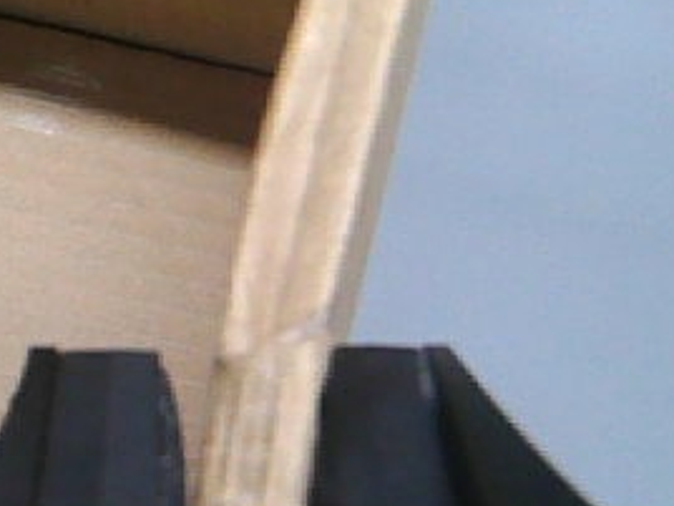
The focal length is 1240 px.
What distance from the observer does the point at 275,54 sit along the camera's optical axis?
35.7 centimetres

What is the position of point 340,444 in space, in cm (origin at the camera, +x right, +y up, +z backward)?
(0.0, -1.5, -10.2)

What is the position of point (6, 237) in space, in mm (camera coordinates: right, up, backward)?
(-83, 3, -310)

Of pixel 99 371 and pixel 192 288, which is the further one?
pixel 192 288

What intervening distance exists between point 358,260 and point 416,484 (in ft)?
0.118

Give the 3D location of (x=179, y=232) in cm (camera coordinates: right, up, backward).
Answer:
(-4.2, 0.5, -32.9)

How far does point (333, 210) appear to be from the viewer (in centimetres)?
10.9

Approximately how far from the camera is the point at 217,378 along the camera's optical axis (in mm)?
115

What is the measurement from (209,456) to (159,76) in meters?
0.234

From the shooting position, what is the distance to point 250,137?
360 millimetres

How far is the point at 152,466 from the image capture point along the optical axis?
0.311 ft

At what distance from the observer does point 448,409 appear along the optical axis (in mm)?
102

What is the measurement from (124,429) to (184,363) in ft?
0.783

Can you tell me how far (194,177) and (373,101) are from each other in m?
0.225

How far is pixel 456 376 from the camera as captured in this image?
4.21 inches

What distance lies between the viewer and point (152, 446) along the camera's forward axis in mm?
96

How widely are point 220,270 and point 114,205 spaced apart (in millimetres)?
41

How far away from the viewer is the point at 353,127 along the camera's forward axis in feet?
0.361

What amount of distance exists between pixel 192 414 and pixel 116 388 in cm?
23.5
